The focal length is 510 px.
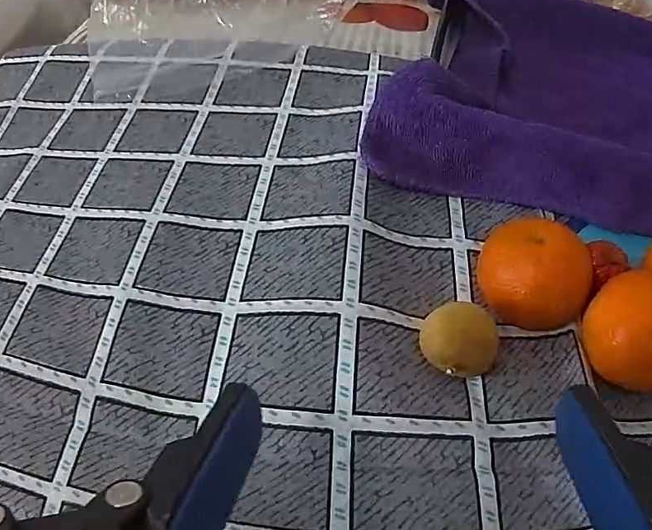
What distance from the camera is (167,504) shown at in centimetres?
7.2

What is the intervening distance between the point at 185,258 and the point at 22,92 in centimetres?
18.4

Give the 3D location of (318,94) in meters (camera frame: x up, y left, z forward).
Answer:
(0.089, 0.006, 0.257)

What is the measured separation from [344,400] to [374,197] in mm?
90

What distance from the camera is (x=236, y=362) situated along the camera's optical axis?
0.162m

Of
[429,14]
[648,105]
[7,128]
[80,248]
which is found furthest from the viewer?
[429,14]

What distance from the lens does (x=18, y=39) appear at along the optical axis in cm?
39.9

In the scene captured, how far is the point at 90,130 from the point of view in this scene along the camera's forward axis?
24.4 cm

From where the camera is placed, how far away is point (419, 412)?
14.8 centimetres

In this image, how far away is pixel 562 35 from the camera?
310mm

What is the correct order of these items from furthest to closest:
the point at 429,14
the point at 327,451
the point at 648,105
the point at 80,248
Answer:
the point at 429,14 → the point at 648,105 → the point at 80,248 → the point at 327,451

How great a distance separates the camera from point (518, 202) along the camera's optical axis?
20.6 cm

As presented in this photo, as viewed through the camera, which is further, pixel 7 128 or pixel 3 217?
pixel 7 128

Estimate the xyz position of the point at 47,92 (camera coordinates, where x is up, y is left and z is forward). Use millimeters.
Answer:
(101, 173, 262)

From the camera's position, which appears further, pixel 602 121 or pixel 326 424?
pixel 602 121

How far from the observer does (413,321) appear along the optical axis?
0.170 m

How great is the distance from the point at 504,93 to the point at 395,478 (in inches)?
8.53

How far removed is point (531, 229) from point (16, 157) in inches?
9.83

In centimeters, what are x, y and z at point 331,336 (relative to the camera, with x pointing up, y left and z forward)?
(-2.3, -0.2, 16.5)

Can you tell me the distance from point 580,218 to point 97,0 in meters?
0.314

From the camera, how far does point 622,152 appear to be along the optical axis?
7.08 inches

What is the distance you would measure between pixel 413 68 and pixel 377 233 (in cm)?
7.8
